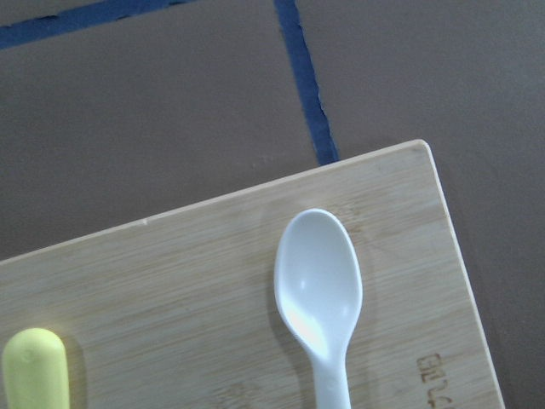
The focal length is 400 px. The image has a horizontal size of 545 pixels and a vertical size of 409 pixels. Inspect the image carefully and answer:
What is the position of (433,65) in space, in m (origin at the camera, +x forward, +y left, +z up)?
(0.179, -0.073, 0.064)

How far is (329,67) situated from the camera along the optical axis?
0.18 metres

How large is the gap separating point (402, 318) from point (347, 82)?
0.10 m

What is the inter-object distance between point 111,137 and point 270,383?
0.399ft

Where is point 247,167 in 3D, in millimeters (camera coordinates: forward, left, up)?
(173, 11, 17)

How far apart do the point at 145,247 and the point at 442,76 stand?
14.9 centimetres

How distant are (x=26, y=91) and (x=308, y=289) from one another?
145mm

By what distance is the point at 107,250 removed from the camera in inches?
6.07

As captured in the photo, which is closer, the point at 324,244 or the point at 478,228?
the point at 324,244

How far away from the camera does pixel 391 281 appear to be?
0.522 ft

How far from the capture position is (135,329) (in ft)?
0.51

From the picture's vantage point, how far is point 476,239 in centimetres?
17.7

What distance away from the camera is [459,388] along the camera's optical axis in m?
0.16

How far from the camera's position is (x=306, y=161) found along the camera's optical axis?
17.4 cm

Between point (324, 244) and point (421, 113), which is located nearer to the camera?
point (324, 244)

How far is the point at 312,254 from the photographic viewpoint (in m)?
0.15

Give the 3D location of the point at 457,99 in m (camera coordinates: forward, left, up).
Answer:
(0.179, -0.083, 0.049)

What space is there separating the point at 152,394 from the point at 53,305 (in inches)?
2.03

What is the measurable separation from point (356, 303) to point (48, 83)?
0.16 meters

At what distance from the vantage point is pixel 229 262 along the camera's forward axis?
156 mm
